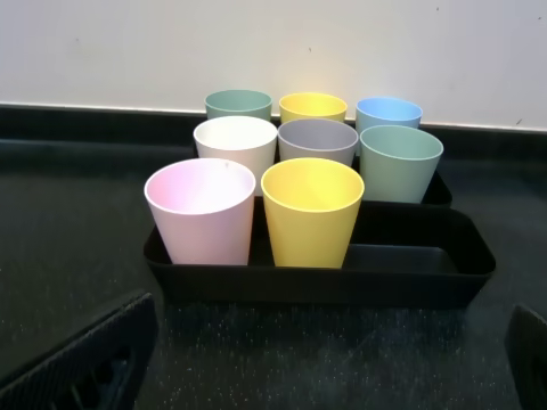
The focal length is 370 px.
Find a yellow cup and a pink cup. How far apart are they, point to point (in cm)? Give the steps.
Yellow cup: pixel (311, 186), depth ≈ 32.0 cm
Pink cup: pixel (199, 189), depth ≈ 29.4 cm
Gap in the image plane ≈ 8.9 cm
Depth gap = 32.0 - 29.4 = 2.6 cm
Total distance = √(gap in the image plane² + depth gap²) = √(8.9² + 2.6²) = 9.3 cm
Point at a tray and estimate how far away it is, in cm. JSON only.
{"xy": [419, 260], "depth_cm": 34.8}
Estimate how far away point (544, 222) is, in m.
0.414
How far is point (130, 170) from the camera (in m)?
0.461
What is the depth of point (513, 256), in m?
0.359
